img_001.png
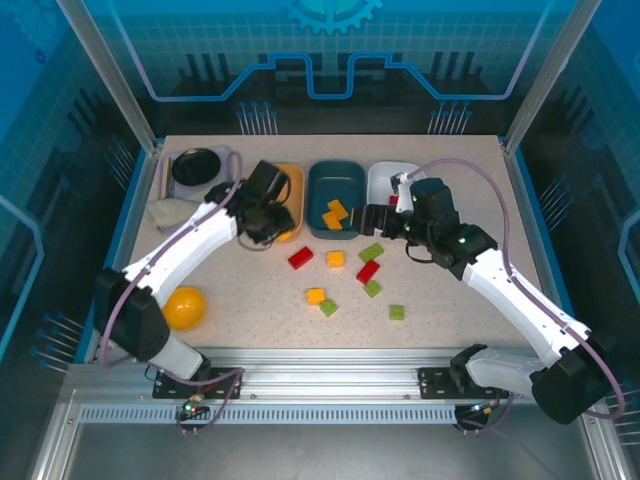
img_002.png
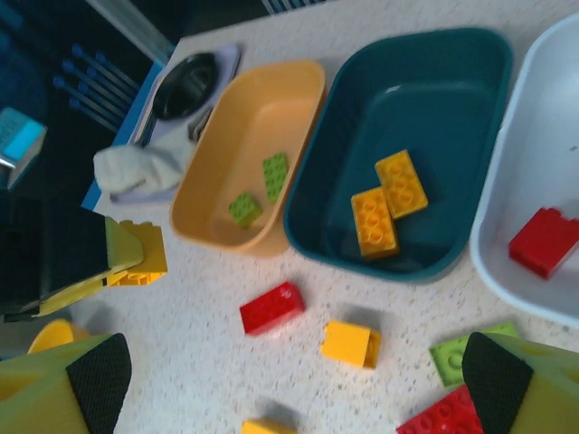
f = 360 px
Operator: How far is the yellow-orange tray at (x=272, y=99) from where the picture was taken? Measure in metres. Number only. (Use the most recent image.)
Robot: 0.489
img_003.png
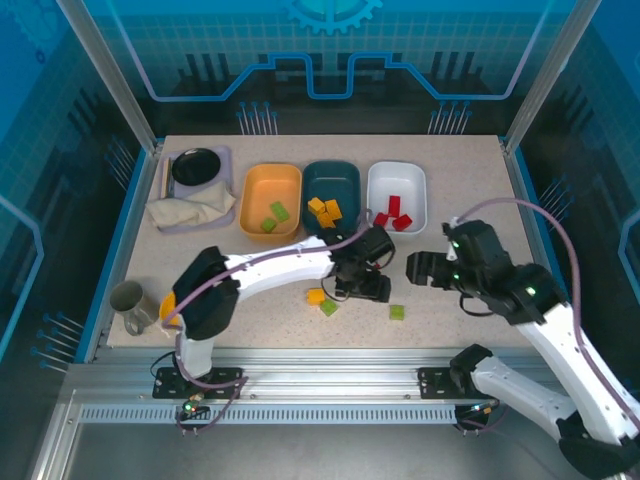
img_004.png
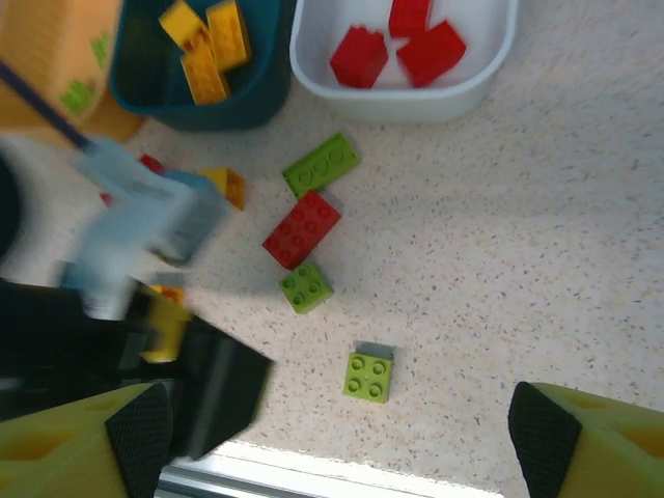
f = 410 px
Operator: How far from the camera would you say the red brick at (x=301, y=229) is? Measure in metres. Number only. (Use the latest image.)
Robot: 0.336
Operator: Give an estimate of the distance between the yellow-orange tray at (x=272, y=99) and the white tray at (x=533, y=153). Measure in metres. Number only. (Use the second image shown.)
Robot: 0.318
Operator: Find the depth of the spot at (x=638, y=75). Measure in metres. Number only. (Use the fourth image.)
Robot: 0.301
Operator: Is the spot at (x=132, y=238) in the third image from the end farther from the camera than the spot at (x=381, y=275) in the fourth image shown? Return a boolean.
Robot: False
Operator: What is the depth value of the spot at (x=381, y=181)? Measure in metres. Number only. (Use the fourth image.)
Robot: 0.344
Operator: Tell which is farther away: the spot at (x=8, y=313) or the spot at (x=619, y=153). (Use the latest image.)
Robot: spot at (x=619, y=153)
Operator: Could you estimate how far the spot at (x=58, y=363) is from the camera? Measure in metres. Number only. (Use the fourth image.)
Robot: 0.154
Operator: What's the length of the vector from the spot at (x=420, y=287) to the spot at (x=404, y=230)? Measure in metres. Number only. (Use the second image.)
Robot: 0.057
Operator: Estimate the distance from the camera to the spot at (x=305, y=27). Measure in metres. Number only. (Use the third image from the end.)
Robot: 0.552
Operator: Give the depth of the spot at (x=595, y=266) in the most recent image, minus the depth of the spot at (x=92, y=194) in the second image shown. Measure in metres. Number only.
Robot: -0.414
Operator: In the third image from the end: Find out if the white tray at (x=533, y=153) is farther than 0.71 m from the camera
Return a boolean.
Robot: False
